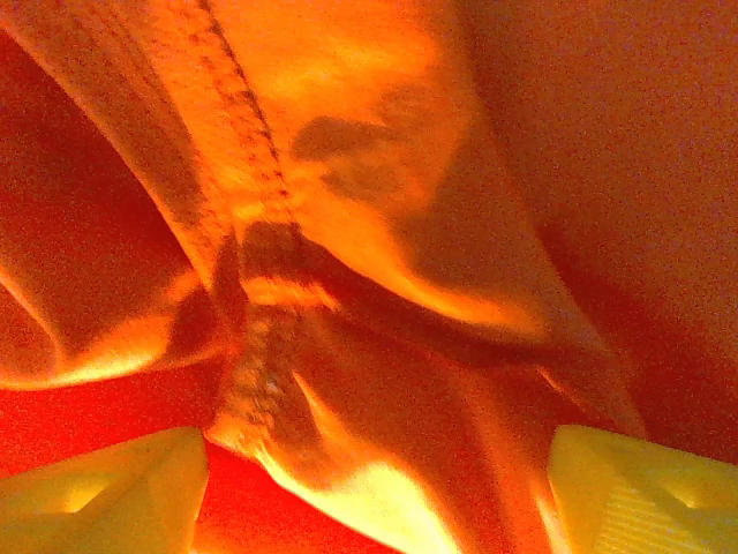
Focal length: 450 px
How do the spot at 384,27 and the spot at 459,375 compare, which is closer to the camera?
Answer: the spot at 384,27
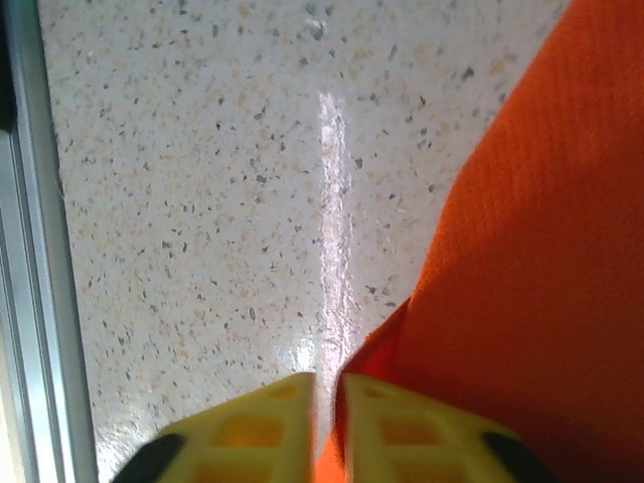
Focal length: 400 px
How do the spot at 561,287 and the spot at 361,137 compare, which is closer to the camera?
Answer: the spot at 561,287
